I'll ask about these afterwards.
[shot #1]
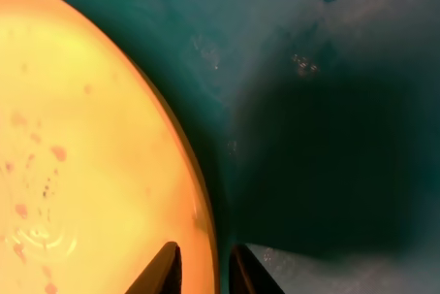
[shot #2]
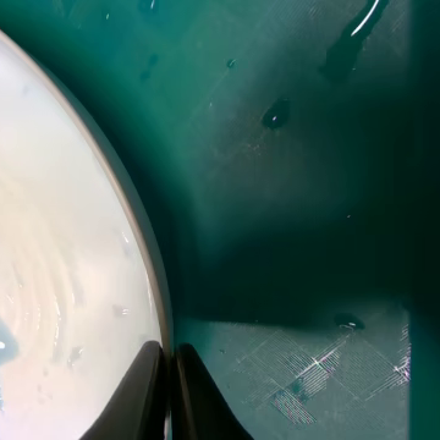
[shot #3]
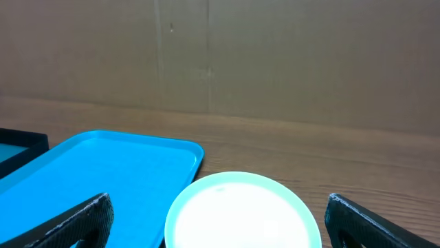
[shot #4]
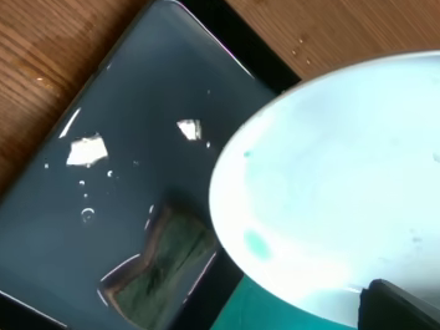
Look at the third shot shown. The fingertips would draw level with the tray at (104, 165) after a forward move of 273 mm.
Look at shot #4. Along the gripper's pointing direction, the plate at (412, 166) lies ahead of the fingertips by 84 mm.
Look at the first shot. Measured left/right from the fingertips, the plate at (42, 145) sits 65 mm to the left.
